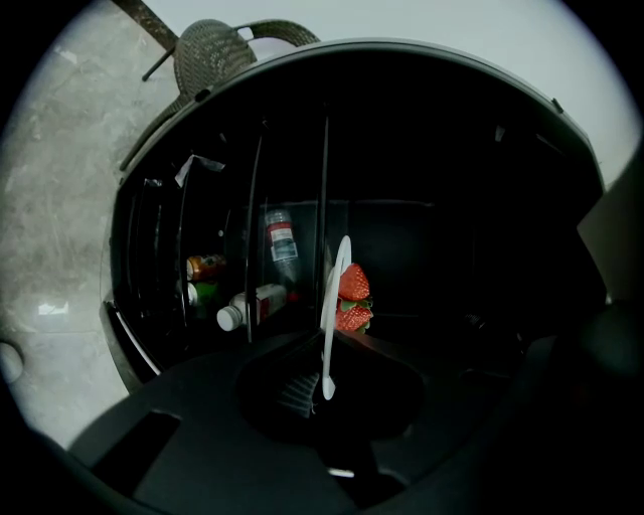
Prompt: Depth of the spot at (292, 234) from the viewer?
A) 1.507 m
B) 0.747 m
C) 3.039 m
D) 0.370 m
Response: D

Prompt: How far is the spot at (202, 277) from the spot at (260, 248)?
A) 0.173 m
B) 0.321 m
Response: A

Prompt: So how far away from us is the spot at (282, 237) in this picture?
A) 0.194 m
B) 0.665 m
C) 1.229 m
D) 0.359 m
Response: D

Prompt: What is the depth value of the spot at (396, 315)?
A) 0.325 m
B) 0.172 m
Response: A

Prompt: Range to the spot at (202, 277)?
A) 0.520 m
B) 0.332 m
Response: B

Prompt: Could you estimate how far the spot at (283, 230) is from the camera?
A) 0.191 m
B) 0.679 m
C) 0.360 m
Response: C

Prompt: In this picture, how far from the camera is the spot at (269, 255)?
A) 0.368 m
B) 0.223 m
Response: A

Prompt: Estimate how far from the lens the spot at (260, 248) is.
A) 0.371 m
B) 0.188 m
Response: A

